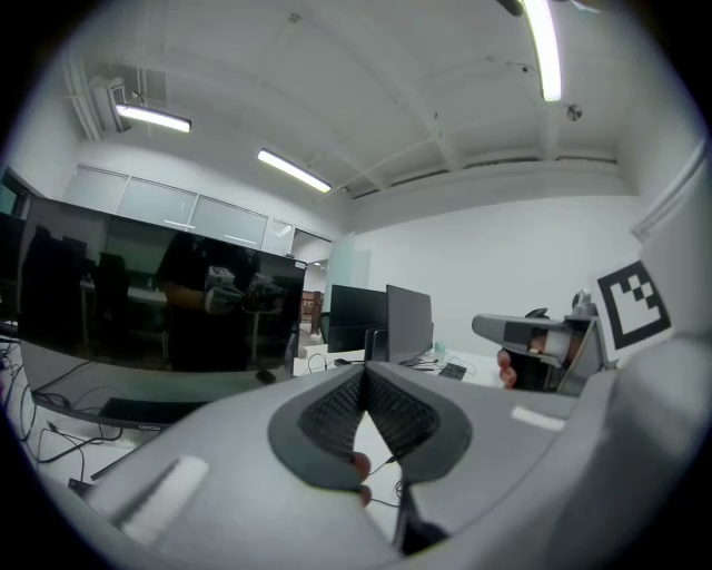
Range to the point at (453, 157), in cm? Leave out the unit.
192.2
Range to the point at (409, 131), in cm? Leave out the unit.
184.1
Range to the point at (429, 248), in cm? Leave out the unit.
227.4
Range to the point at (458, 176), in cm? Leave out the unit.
206.8
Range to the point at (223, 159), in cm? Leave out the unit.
178.7
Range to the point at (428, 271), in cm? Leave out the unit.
224.4
